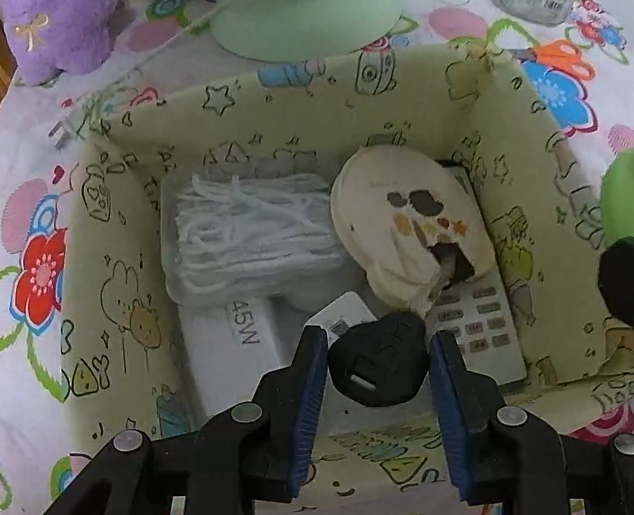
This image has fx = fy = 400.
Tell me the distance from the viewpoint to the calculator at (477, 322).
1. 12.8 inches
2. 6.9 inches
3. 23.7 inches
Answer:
2.
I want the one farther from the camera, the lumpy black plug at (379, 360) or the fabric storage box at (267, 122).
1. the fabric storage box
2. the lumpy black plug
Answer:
1.
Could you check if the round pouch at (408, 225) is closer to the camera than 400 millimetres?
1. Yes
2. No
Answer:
1.
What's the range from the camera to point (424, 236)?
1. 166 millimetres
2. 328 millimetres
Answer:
1.
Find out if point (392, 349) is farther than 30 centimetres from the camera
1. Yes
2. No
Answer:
2.
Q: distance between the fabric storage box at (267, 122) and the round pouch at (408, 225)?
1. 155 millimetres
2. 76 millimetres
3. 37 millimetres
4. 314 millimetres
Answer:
2.
